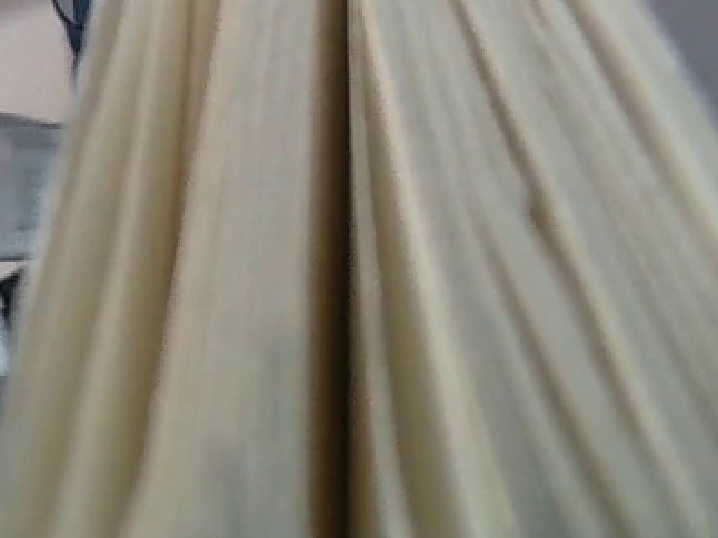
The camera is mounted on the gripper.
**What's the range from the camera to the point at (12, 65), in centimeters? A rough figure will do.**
77

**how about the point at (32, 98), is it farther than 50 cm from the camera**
Yep

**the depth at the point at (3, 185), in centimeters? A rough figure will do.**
25

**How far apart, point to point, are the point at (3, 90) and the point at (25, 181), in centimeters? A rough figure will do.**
61

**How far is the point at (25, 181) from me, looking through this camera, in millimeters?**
261

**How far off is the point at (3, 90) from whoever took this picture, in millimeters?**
801

